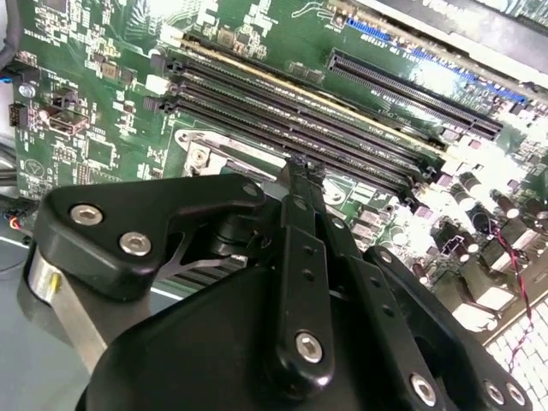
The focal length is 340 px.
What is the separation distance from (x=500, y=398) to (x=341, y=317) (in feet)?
0.126

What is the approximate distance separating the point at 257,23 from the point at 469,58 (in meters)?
0.097

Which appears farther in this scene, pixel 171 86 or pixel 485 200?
pixel 485 200

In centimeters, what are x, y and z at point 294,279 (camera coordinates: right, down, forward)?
(0.5, 1.7, 7.7)

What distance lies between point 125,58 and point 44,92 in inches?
2.11

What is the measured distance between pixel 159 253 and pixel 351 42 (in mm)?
133

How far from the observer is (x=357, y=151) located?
0.586 feet

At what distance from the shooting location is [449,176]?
16.7 cm

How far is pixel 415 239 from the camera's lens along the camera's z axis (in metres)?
0.210

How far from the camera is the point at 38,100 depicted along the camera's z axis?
0.186 metres

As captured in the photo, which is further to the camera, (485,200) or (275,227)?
(485,200)

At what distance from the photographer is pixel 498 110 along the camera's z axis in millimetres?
165

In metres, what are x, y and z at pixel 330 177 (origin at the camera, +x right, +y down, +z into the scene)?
(0.033, -0.015, 0.193)

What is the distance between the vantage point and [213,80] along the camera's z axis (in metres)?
0.167

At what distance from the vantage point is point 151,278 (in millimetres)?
71

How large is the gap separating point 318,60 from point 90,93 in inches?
4.79

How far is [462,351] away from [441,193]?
12.4 cm

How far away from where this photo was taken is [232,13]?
0.507 ft

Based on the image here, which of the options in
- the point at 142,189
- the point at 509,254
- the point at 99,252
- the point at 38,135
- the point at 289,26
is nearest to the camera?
the point at 99,252

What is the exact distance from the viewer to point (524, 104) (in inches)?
6.32

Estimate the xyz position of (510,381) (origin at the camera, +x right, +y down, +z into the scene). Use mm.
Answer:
(59, 44, 83)

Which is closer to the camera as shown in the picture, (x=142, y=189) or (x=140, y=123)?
(x=142, y=189)

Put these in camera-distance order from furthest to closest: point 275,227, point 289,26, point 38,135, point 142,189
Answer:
point 38,135 → point 289,26 → point 275,227 → point 142,189
